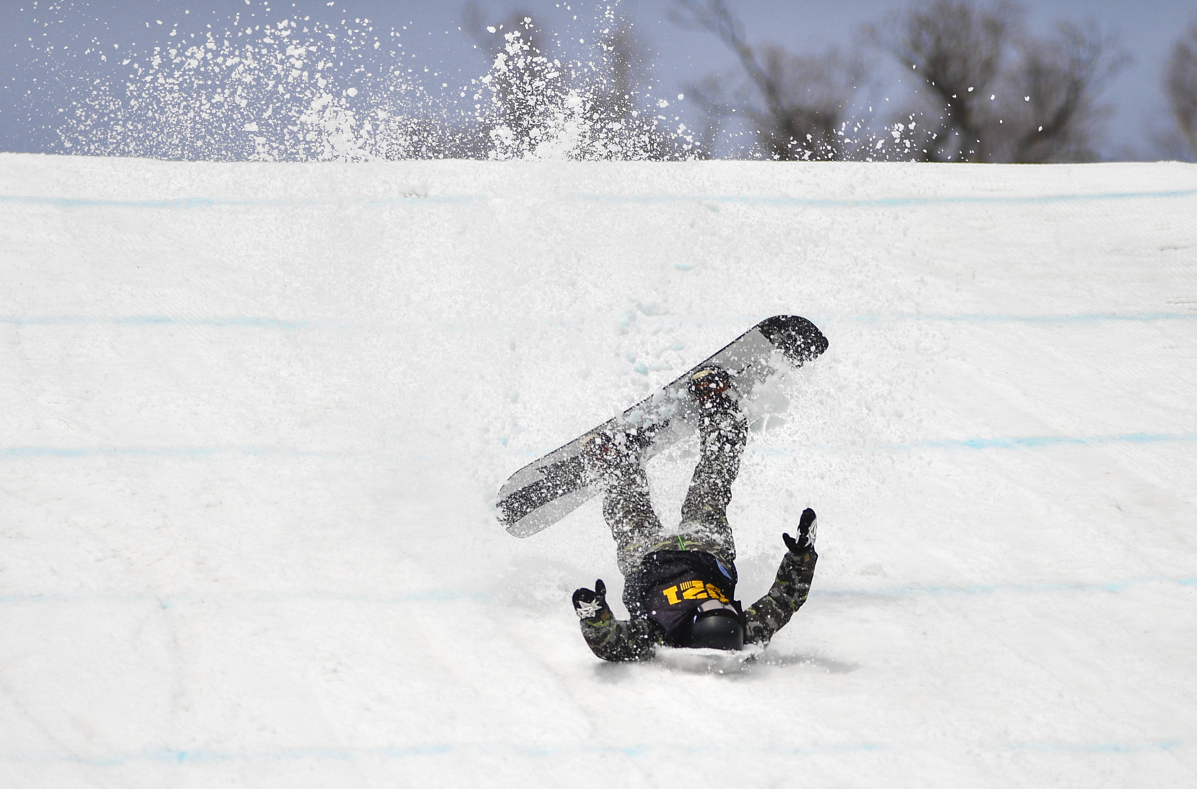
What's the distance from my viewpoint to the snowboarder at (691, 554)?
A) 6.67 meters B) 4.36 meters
B
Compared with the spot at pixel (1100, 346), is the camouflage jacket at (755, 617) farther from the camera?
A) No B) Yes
A
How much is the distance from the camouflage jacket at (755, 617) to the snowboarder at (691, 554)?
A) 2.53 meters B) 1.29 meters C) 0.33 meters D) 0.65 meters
C
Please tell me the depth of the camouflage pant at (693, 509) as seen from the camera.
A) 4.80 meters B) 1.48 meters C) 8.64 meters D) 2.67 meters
A
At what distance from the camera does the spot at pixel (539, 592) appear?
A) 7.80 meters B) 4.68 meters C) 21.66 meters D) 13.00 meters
B
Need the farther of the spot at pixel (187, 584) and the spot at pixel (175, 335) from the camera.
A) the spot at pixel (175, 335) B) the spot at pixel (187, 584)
A
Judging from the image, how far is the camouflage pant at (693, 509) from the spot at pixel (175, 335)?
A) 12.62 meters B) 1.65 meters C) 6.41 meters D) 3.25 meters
D
